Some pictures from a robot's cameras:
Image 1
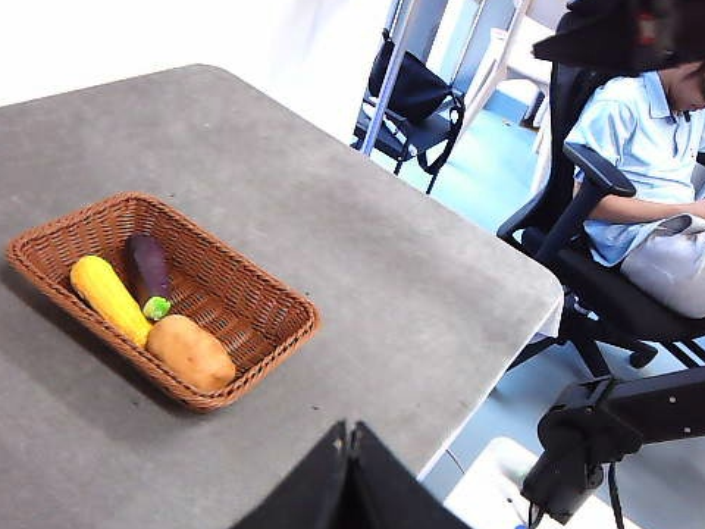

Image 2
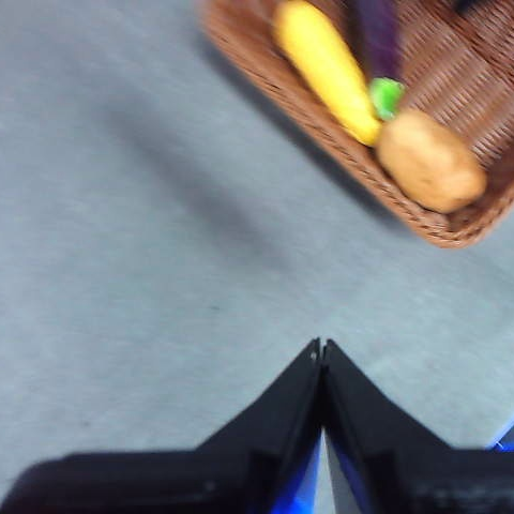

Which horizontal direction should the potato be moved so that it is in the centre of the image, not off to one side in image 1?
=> right
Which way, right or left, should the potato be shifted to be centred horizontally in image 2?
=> left
